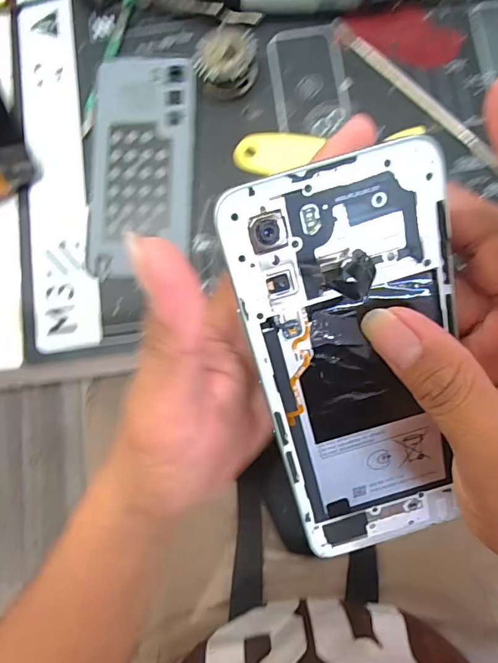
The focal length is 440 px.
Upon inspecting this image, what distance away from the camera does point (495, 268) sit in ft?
0.500

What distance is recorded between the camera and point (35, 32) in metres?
0.329

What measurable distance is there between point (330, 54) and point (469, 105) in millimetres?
102

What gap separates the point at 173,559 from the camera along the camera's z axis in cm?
42.9

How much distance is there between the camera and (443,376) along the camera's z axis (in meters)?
0.143

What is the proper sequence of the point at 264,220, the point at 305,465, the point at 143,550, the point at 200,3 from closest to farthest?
the point at 264,220, the point at 305,465, the point at 143,550, the point at 200,3

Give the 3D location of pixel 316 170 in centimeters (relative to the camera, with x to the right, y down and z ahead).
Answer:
(2.1, -5.1, 13.9)

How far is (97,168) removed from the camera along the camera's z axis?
1.010 ft

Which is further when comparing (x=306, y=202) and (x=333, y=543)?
(x=333, y=543)

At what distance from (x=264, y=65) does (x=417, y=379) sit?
26.8cm

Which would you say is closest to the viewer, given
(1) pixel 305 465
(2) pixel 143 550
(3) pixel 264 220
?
(3) pixel 264 220

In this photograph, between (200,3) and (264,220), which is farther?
(200,3)

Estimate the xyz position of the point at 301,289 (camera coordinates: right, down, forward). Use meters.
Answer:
(0.018, -0.015, 0.153)

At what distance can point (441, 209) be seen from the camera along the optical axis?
148 mm

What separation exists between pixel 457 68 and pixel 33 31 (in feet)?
1.013

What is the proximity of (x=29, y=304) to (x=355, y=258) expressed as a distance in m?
0.242

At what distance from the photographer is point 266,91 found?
12.36 inches

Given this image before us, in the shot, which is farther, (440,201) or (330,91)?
(330,91)

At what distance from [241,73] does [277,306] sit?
21.3 centimetres

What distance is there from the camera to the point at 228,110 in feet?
1.025

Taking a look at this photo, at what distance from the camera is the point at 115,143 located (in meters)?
0.308

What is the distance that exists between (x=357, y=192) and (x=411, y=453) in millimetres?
110

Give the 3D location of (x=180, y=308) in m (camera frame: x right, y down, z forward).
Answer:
(-0.020, -0.007, 0.128)
